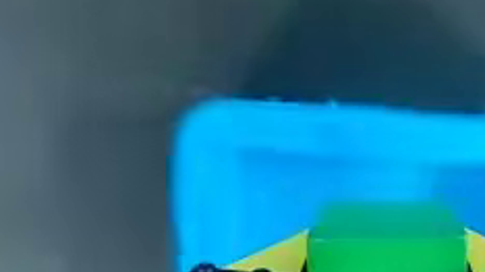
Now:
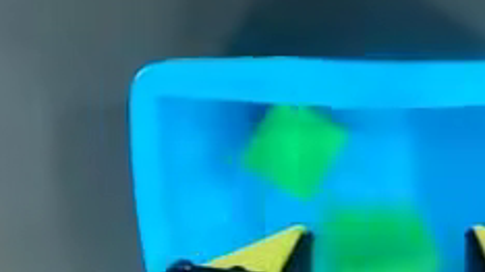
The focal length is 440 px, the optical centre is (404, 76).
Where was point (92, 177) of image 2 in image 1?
[85, 188]
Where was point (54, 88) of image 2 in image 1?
[46, 89]
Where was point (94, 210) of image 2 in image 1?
[86, 223]
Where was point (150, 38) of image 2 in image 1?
[158, 45]
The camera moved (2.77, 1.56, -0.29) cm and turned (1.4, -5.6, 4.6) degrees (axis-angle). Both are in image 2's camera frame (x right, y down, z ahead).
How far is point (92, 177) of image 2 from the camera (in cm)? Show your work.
In image 1: (85, 188)
Lens distortion: too large to triangulate
Depth ≈ 16.5 cm
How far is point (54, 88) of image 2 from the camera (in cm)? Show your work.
In image 1: (46, 89)
Lens distortion: too large to triangulate
Depth ≈ 16.0 cm
